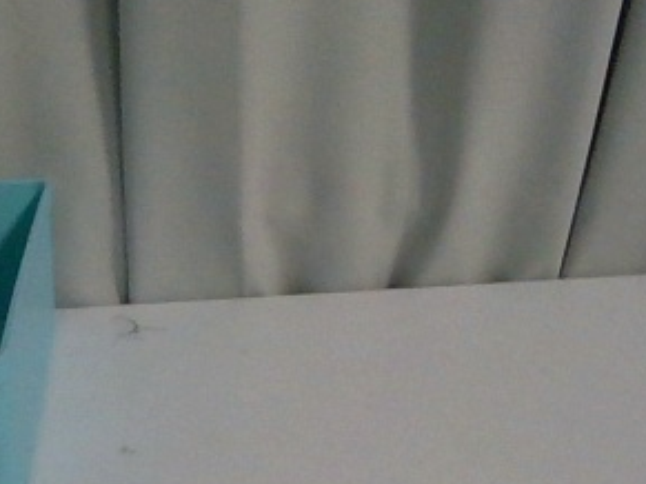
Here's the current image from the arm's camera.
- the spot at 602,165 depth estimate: 650 mm
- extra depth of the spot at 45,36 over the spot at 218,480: 91 mm
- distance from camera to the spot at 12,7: 530 mm
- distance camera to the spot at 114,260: 625 mm
